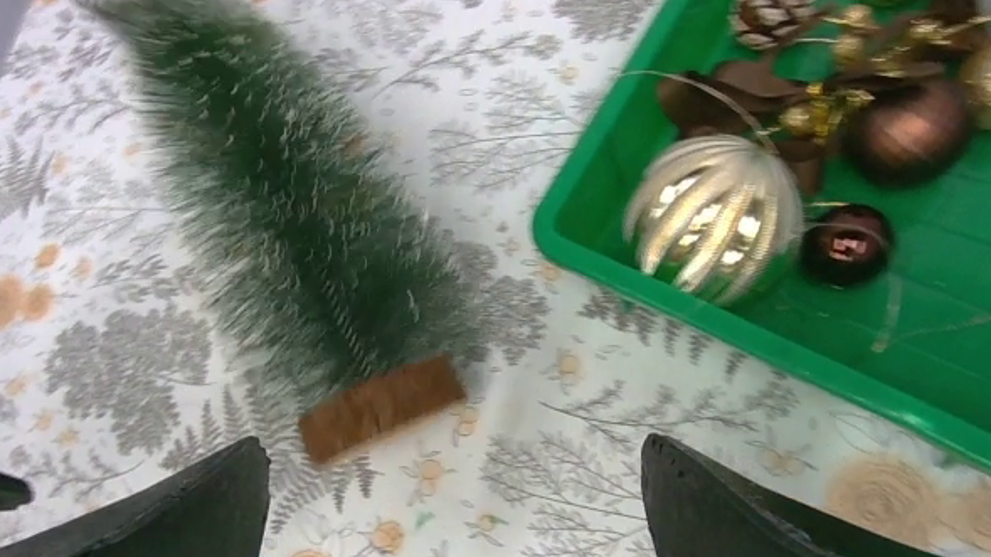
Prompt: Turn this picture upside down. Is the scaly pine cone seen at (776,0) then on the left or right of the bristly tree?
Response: Left.

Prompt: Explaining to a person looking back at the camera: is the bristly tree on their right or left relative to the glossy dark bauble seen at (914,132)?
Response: Right.

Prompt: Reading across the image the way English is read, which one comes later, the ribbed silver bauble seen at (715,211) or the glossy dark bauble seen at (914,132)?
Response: The glossy dark bauble.

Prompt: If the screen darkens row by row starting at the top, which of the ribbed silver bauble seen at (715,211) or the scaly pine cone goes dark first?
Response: The scaly pine cone.

